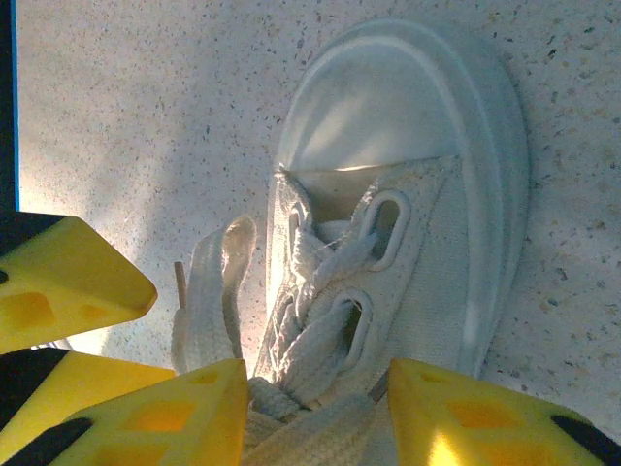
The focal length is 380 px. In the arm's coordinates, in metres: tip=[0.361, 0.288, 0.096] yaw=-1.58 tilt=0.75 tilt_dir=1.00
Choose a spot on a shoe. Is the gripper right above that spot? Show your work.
Shoe: at (408, 194)
Where the gripper would land: (358, 354)
Error right in the picture ≈ 0.010 m
Error up in the picture ≈ 0.045 m
Picture right, in the arm's axes = (cos(yaw), sin(yaw)) = (cos(-1.58), sin(-1.58)) = (-0.009, -1.000)
Picture up, in the arm's axes = (-sin(yaw), cos(yaw)) = (1.000, -0.009)
Move = error right × picture right + error up × picture up = 0.010 × (-0.009, -1.000) + 0.045 × (1.000, -0.009) = (0.045, -0.010) m
New position = tip + move = (0.361, 0.288) + (0.045, -0.010) = (0.406, 0.278) m
Length of the move = √(0.045² + (-0.010)²) = 0.046 m
Lined up (within 0.02 m)? 0.046 ≥ 0.02, so no
